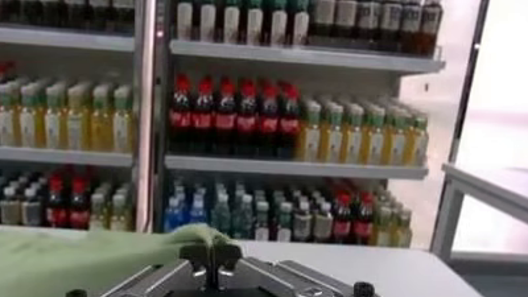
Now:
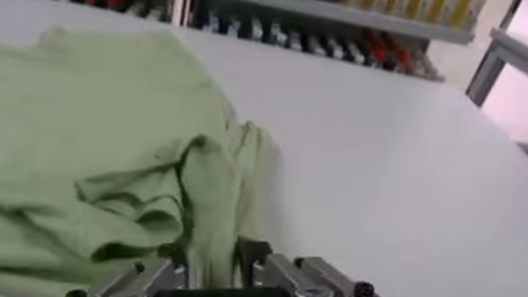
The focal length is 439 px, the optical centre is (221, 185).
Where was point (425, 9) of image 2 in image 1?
[376, 154]
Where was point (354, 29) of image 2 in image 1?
[314, 179]
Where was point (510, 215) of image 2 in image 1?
out of view
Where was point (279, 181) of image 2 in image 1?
out of view
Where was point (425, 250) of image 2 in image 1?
out of view
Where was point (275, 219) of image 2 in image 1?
out of view
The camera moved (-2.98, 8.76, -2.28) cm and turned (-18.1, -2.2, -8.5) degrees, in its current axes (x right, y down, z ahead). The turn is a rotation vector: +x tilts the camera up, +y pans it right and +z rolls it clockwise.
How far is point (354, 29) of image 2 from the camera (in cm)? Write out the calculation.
Same point in image 1: (314, 179)
Lens distortion: small
Without the rotation = (314, 179) rotated by (18.1, 2.2, 8.5) degrees = (348, 51)
Shift in y = 51 - 29 = 22 px
Pixels from centre = 51 - 185 = -134 px
Depth = (focal length * move down - pixels from centre * move ahead) / shift = (439 * 8.76 - (-134) * (-2.28)) / 22 = (3845.64 - 305.52) / 22 = 3540.12 / 22 = 160.9 cm
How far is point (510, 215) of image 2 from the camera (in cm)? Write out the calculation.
Same point in image 1: out of view, so can't triangulate
Estimated depth ~ 37.8 cm
